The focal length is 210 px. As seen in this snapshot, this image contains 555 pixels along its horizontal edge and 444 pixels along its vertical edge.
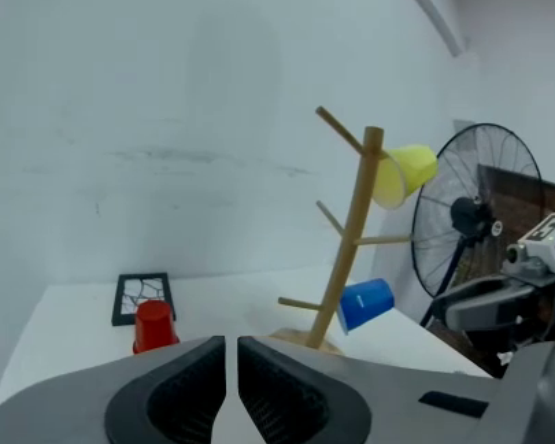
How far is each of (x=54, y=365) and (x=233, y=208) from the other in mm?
456

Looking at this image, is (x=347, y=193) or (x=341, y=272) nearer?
(x=341, y=272)

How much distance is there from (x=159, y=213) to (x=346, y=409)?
0.442 meters

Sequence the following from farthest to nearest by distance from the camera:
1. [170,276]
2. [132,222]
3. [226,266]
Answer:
[226,266]
[170,276]
[132,222]

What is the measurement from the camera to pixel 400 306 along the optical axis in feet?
4.012

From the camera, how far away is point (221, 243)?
0.490 metres

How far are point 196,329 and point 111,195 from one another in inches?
12.27

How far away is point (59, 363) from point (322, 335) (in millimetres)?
379

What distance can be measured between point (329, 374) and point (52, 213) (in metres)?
0.501

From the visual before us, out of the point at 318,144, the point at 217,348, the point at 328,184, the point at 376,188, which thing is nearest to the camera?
the point at 217,348

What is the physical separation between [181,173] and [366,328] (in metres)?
0.520

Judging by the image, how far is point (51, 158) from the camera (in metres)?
0.239

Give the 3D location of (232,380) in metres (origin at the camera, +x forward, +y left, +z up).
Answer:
(0.228, 0.051, -0.212)

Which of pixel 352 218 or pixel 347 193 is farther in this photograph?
pixel 347 193

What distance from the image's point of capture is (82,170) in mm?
282

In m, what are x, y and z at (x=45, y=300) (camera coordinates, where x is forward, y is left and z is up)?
(0.227, 0.438, -0.151)

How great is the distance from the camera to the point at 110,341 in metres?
0.223

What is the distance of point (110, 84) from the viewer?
0.270 meters

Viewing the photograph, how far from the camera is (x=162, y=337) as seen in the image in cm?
22.5

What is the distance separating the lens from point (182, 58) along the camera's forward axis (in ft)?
1.087

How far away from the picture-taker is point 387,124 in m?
0.722

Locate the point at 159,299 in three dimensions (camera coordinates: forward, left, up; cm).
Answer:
(34.3, 22.6, -15.3)
